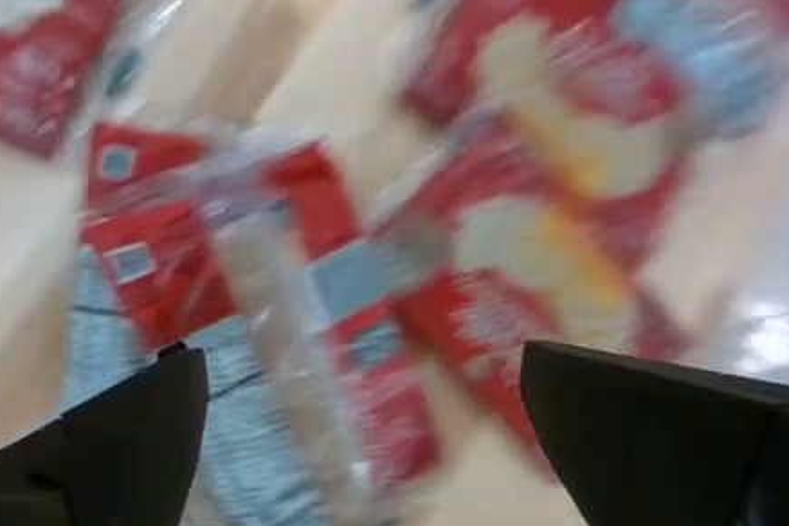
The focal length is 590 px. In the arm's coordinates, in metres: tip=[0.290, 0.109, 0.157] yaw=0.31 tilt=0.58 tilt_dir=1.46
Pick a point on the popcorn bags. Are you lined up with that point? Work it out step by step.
Popcorn bags: pixel (253, 326)
Where the gripper would land: (244, 372)
Error right in the picture ≈ 0.003 m
Error up in the picture ≈ 0.019 m
Picture right, in the arm's axes = (cos(yaw), sin(yaw)) = (cos(0.31), sin(0.31)) = (0.952, 0.305)
Picture up, in the arm's axes = (-sin(yaw), cos(yaw)) = (-0.305, 0.952)
Move = error right * picture right + error up * picture up = 0.003 * (0.952, 0.305) + 0.019 * (-0.305, 0.952) = (-0.003, 0.019) m
Goal = tip + move = (0.290, 0.109) + (-0.003, 0.019) = (0.287, 0.128) m
Distance to move = sqrt((-0.003)^2 + 0.019^2) = 0.019 m
Lined up (within 0.02 m)? 0.019 < 0.02, so yes
